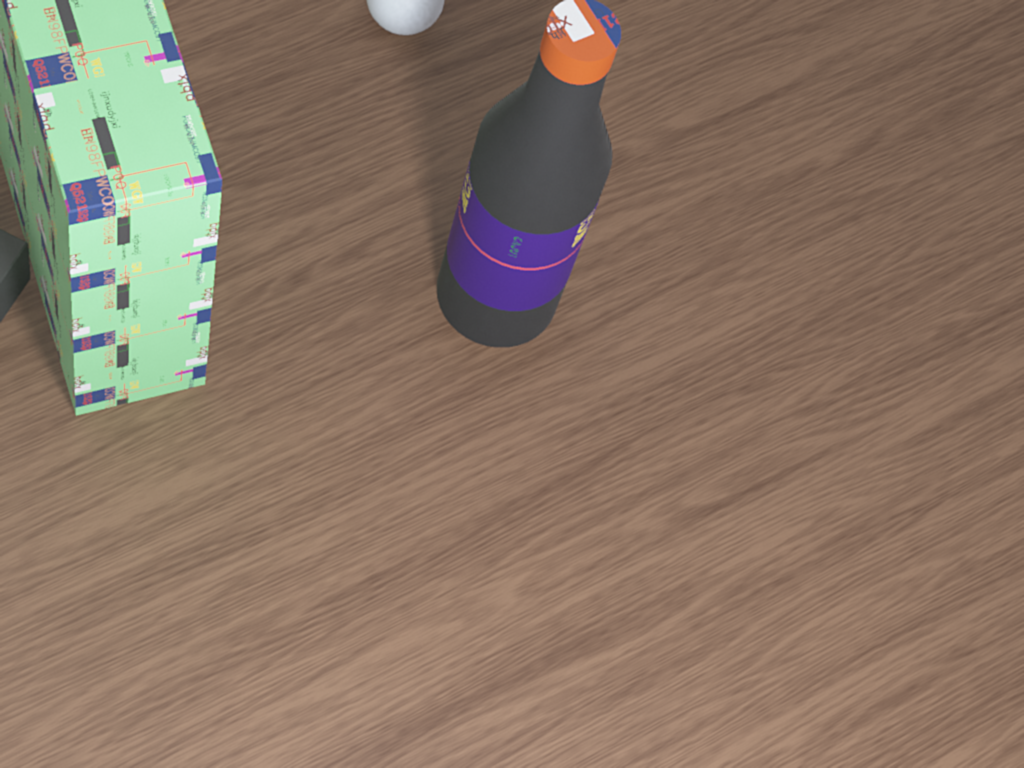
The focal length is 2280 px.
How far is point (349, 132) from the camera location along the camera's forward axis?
3.742 ft

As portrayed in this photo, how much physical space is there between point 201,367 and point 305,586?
11.2cm

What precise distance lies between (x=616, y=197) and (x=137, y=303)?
0.930ft

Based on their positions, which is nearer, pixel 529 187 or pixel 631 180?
pixel 529 187

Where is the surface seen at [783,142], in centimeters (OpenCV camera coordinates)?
(14.0, -12.5, 117.9)

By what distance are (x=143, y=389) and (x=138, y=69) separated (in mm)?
191

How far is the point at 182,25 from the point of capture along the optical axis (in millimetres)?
1152

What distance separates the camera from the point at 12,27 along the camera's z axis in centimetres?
91.3

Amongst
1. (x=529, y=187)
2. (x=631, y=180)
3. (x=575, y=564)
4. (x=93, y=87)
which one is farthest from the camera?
(x=631, y=180)

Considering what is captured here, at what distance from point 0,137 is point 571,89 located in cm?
30.9

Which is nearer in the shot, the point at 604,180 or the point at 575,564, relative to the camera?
the point at 604,180

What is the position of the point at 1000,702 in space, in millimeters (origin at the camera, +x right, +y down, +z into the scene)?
(228, 149, 1066)

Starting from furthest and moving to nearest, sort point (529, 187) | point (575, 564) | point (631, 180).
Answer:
point (631, 180) → point (575, 564) → point (529, 187)

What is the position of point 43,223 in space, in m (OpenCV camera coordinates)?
(-0.202, -0.069, 0.983)

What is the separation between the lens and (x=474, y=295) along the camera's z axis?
3.493 ft

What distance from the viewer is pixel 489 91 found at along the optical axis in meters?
1.164

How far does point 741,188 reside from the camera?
3.815 feet

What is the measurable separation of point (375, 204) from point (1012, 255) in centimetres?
32.8

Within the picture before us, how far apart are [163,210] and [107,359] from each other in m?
0.128

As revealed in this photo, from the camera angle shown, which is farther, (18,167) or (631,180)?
(631,180)

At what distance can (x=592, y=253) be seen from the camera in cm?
113.3

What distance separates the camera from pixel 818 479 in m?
1.100

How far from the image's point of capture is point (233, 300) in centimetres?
109.2
